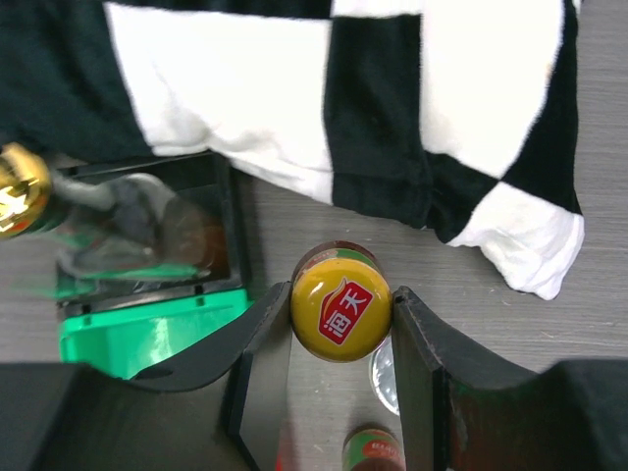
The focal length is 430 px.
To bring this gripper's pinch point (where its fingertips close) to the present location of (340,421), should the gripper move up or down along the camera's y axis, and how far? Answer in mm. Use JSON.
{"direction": "down", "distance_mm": 151}

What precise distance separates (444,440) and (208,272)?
28.0 cm

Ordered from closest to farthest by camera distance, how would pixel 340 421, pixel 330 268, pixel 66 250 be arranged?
pixel 330 268 → pixel 66 250 → pixel 340 421

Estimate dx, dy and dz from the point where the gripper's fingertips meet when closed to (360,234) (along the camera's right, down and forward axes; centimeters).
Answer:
(3.6, -2.1, 25.8)

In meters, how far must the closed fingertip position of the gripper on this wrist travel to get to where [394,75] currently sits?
0.15

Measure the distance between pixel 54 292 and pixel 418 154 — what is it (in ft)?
1.21

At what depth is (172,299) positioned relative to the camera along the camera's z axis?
1.101 feet

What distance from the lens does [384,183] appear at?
0.30m

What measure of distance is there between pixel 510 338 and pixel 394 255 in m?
0.13

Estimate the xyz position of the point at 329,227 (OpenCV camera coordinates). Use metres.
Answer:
(0.016, -0.008, 0.411)

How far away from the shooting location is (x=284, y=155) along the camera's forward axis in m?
0.31

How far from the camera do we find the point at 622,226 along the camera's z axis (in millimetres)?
386

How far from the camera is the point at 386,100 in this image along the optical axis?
255 mm

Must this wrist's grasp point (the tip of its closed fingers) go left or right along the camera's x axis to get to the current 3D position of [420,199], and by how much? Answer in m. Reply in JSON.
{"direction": "right", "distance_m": 0.069}

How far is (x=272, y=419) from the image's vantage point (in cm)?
10.7

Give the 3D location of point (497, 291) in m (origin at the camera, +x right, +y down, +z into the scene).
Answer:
(0.175, 0.054, 0.389)

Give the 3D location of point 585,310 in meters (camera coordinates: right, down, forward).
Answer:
(0.257, 0.071, 0.379)

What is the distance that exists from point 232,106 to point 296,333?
0.19m

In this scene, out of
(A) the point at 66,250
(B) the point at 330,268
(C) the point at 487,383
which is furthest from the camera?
(A) the point at 66,250

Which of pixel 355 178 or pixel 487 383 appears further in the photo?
pixel 355 178

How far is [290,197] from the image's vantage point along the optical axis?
418 mm

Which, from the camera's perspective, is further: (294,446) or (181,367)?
(294,446)

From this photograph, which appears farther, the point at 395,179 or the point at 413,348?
the point at 395,179

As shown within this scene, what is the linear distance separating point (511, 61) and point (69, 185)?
0.806 feet

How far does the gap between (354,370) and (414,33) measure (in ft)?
0.94

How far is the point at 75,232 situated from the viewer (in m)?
0.20

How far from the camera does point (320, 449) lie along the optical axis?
385 millimetres
